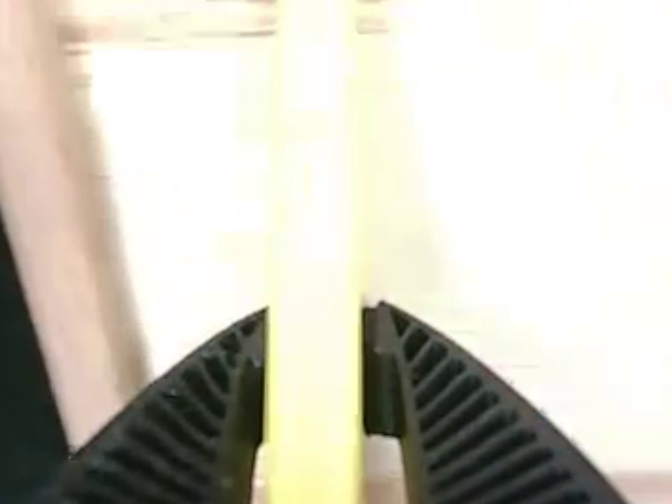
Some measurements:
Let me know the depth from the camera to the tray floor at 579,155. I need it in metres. Depth: 0.120 metres.
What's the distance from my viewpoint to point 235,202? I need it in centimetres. It's about 12.6 centimetres away.
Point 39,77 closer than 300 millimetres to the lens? Yes.
